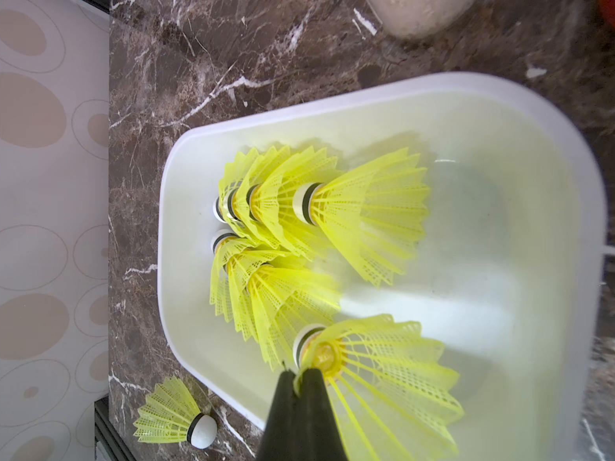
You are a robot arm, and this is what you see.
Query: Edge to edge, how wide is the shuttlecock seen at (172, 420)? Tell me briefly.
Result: The shuttlecock seen at (172, 420) is approximately 0.071 meters in width.
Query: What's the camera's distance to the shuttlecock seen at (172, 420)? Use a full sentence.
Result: By my estimate, the shuttlecock seen at (172, 420) is 0.277 meters from the camera.
